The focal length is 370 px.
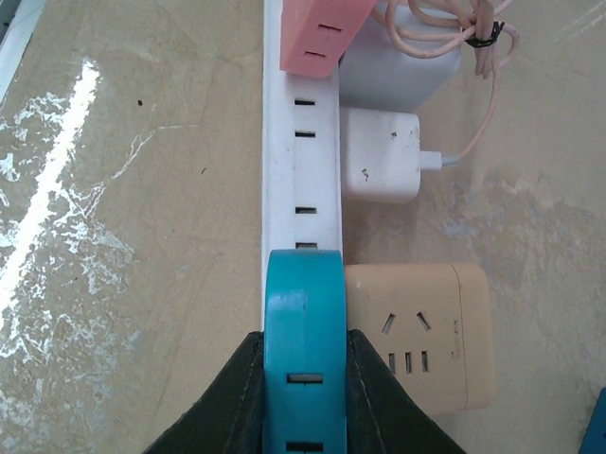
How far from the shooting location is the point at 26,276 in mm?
178

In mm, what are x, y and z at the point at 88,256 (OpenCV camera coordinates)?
(-109, 16, 187)

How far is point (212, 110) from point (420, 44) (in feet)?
0.39

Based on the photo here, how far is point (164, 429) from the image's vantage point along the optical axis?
184mm

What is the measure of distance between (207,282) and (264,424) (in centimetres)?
12.9

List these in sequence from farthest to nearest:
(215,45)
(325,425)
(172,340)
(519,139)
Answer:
(519,139) > (215,45) > (172,340) > (325,425)

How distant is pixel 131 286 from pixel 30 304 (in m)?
0.04

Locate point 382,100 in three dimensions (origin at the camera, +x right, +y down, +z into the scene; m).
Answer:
(0.041, -0.065, 0.194)

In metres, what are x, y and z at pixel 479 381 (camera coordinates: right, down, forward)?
(0.066, 0.059, 0.138)

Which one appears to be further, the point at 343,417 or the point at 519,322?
the point at 519,322

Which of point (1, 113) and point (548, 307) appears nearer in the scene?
point (1, 113)

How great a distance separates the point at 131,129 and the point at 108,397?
5.49 inches

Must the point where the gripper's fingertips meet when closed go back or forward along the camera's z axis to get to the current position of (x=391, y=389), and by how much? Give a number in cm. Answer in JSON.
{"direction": "back", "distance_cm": 2.9}

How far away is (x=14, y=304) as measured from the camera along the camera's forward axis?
6.88 inches

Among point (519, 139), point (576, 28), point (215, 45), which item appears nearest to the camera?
point (215, 45)

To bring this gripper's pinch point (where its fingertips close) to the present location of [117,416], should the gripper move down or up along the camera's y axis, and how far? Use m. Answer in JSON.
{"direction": "down", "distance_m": 0.060}

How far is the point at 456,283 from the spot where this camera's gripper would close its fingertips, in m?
0.08

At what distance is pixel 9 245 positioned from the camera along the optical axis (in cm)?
17.8

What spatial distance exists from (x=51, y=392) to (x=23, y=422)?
0.62 inches

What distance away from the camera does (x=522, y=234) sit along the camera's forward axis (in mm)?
269

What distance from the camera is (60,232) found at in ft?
0.61

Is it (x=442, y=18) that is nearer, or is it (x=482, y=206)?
(x=442, y=18)

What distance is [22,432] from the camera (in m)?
0.17

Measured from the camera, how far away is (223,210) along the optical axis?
8.28 inches

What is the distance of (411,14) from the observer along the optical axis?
167 millimetres

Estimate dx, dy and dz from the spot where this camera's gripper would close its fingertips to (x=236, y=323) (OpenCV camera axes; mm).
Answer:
(-37, 21, 107)

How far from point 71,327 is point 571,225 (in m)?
0.34
